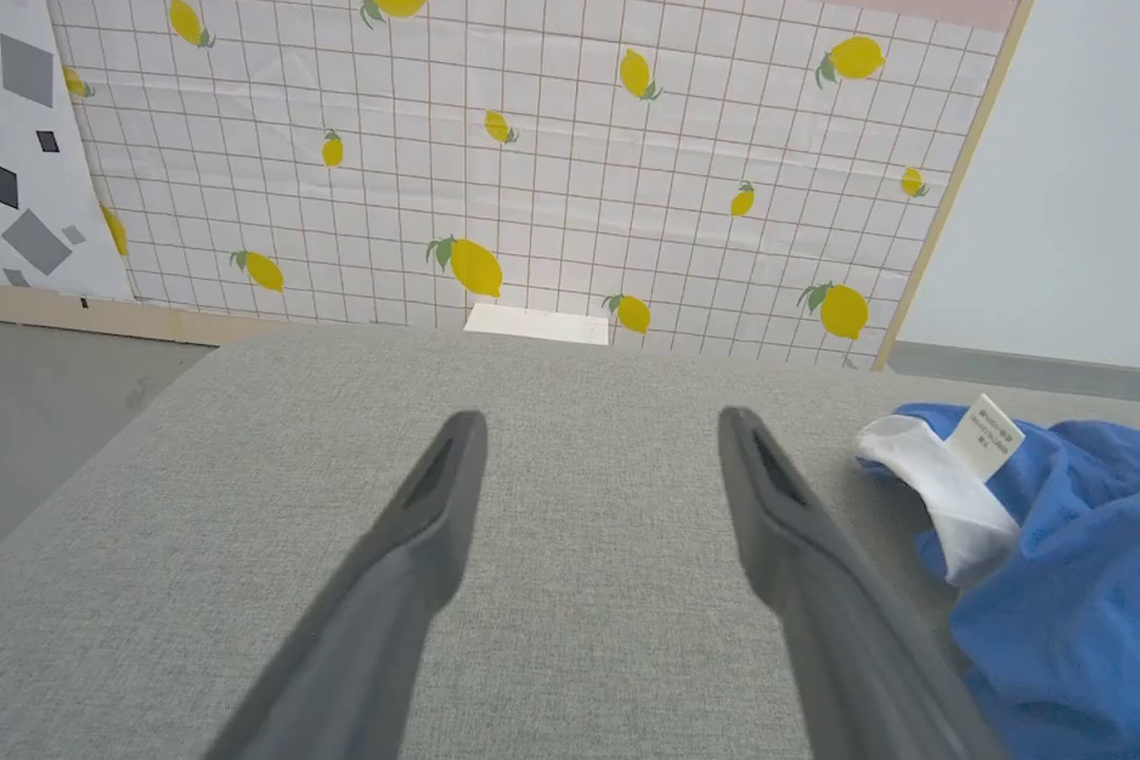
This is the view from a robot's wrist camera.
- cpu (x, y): cpu not visible
